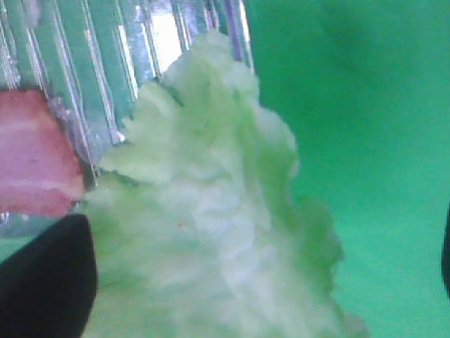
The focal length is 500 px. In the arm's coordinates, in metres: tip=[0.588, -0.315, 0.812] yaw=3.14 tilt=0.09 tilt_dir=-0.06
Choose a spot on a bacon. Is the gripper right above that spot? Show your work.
Bacon: at (6, 155)
Spot straight below the gripper: (261, 230)
Offset right in the picture ≈ -0.097 m
Offset up in the picture ≈ -0.010 m, ignoring height (the point only appears above the landing spot because of the viewpoint)
Picture right, in the arm's axes = (cos(yaw), sin(yaw)) = (cos(3.14), sin(3.14)) = (-1.000, 0.002)
Picture up, in the arm's axes = (-sin(yaw), cos(yaw)) = (-0.002, -1.000)
Move = offset right × picture right + offset up × picture up = -0.097 × (-1.000, 0.002) + (-0.010) × (-0.002, -1.000) = (0.097, 0.010) m
Goal = tip + move = (0.588, -0.315) + (0.097, 0.010) = (0.685, -0.305) m
Length of the move = √(0.097² + 0.010²) = 0.098 m
Lined up (within 0.02 m)? 0.098 ≥ 0.02, so no
